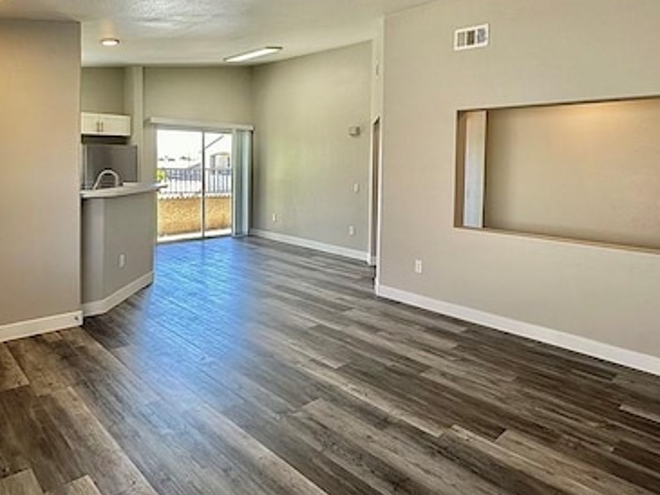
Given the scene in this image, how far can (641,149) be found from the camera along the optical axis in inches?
151

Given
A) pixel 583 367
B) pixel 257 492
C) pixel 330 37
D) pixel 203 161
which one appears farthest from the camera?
pixel 203 161

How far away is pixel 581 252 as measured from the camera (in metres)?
3.73

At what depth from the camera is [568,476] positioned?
2.48m

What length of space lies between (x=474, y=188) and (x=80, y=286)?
3.71m

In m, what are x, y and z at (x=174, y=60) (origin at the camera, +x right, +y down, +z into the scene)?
(-2.29, -2.79, 7.30)

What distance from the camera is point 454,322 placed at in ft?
15.0

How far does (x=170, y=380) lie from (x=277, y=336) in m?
0.99

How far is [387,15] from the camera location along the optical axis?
4.72 m

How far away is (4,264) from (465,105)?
4.03m

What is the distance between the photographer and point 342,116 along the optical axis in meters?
7.41

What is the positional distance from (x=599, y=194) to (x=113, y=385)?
3.89m

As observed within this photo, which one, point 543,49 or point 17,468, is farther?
point 543,49

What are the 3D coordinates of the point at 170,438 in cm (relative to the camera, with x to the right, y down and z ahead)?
(-82, 97, 283)

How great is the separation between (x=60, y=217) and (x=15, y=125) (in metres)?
0.83

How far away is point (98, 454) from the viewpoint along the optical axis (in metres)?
2.70

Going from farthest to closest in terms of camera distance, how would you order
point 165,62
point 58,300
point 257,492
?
point 165,62 → point 58,300 → point 257,492

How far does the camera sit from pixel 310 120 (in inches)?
314

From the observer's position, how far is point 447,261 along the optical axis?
4683 millimetres

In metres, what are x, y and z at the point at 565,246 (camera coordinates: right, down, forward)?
(1.78, -0.02, 3.83)

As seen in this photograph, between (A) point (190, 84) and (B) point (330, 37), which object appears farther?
(A) point (190, 84)

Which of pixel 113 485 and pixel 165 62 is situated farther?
pixel 165 62

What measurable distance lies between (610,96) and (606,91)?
5cm
